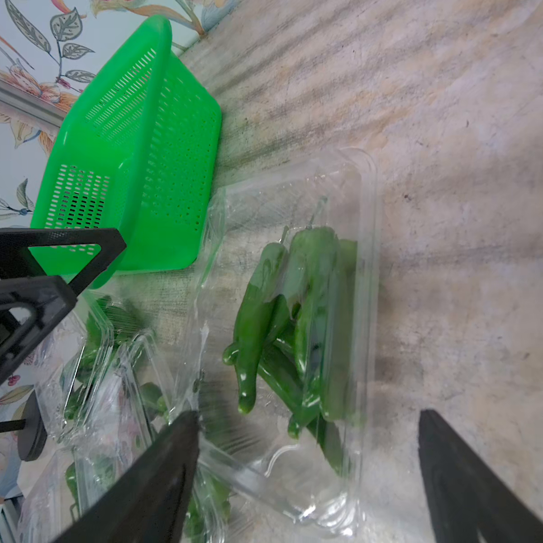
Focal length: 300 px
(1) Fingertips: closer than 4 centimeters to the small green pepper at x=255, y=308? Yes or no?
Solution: no
